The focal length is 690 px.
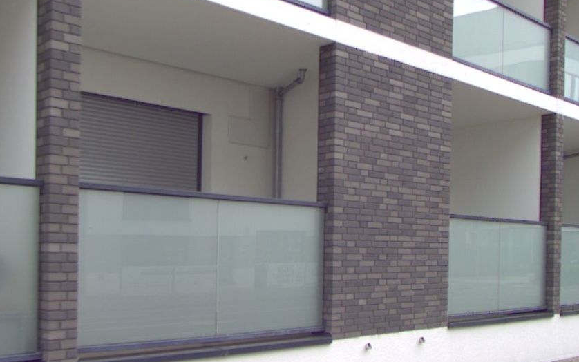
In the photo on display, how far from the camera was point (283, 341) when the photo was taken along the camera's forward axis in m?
5.78

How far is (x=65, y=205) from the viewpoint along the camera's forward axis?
4.48m

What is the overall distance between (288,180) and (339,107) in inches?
71.6

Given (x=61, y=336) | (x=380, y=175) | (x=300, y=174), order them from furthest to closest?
1. (x=300, y=174)
2. (x=380, y=175)
3. (x=61, y=336)

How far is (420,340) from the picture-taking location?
737 centimetres

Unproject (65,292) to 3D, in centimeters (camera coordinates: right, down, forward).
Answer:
(-150, 71, 443)

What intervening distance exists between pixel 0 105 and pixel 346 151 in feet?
10.2

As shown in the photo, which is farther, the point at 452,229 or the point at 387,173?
the point at 452,229

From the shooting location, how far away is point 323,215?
6.47 m

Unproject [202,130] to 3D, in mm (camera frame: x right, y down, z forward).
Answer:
(-993, -541, 7772)

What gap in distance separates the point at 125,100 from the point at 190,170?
107 centimetres

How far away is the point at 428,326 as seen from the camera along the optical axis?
7490 mm

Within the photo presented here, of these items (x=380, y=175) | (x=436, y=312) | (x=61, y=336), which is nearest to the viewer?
(x=61, y=336)

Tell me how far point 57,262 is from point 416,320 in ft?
13.7

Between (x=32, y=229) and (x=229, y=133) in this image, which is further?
(x=229, y=133)

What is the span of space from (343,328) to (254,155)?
252cm

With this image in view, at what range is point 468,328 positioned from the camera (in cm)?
809

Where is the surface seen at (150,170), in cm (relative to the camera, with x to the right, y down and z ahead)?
(-150, -10, 730)

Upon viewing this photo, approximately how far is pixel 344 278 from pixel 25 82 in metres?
3.31

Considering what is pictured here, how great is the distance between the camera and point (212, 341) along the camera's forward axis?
5.47 m

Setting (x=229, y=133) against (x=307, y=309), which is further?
(x=229, y=133)

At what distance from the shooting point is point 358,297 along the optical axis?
661cm

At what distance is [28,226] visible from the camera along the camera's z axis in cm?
445
